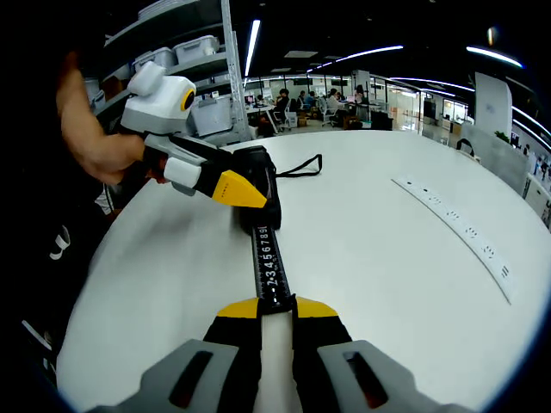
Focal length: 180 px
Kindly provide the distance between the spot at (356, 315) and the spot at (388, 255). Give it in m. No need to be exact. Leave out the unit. 0.07
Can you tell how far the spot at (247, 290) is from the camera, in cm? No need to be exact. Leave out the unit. 14
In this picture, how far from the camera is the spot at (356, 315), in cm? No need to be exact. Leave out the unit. 11
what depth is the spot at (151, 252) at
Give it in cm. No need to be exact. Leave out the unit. 19
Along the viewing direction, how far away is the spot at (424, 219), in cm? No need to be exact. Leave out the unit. 18
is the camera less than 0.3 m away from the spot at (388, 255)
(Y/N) Y
